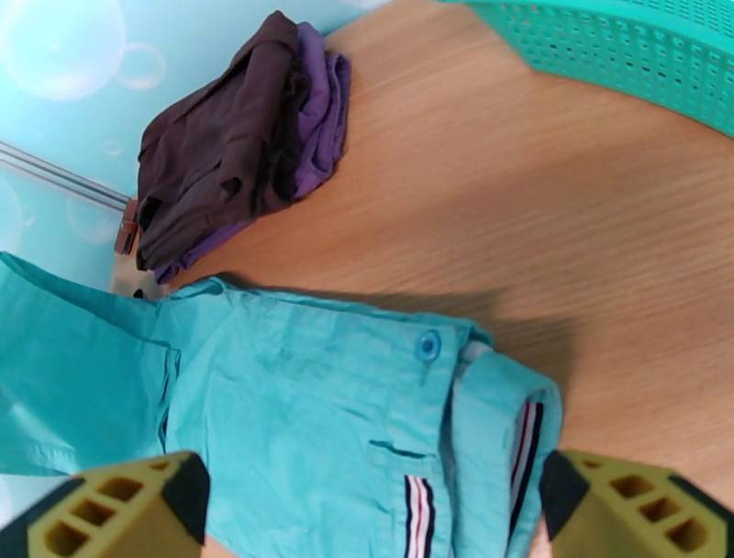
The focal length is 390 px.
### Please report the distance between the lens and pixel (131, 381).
The camera is 348 mm from pixel (131, 381).

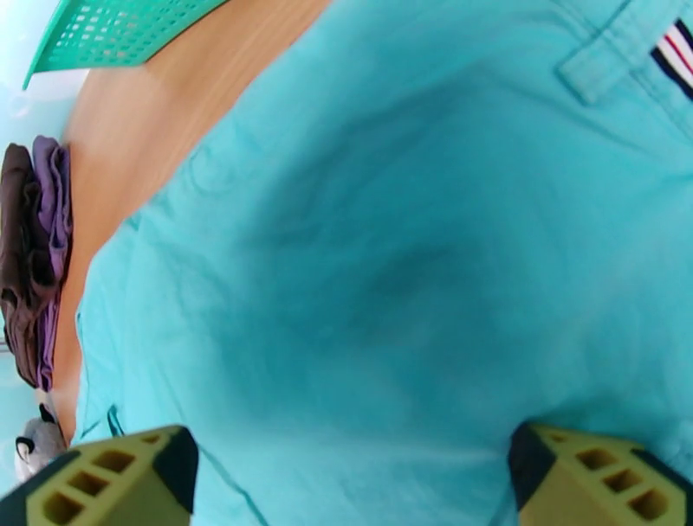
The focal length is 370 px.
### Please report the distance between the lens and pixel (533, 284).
The camera is 89 mm from pixel (533, 284).

